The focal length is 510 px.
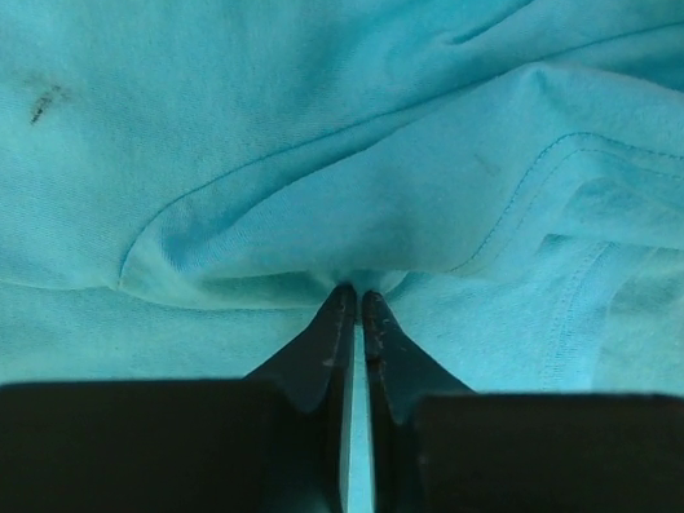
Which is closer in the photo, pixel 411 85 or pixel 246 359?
pixel 411 85

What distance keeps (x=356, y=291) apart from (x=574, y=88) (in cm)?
7.8

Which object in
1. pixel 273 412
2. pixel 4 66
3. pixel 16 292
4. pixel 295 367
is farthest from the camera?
pixel 16 292

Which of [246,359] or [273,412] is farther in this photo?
[246,359]

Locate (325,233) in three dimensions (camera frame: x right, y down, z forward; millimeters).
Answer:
(-4, -6, 123)

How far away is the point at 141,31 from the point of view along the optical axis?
0.386 feet

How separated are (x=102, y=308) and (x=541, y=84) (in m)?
0.127

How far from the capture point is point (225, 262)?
12.5 cm

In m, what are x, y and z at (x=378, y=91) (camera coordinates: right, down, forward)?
(0.009, -0.043, 0.129)

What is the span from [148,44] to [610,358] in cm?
17.4

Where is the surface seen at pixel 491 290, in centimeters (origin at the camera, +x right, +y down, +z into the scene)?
(4.7, 1.1, 15.7)

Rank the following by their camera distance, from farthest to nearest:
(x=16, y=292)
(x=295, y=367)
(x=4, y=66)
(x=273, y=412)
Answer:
(x=16, y=292), (x=4, y=66), (x=295, y=367), (x=273, y=412)

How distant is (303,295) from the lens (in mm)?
144

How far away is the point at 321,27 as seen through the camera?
122mm

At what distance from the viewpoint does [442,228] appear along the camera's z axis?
0.409ft

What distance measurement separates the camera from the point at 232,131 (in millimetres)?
127

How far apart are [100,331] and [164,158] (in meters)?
0.052

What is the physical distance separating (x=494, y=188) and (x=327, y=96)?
1.91 inches

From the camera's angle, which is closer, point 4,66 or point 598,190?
point 4,66

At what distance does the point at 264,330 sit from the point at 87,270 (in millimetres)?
50

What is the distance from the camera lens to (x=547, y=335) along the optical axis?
0.538 feet

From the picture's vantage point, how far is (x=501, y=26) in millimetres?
126

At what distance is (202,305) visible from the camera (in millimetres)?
140
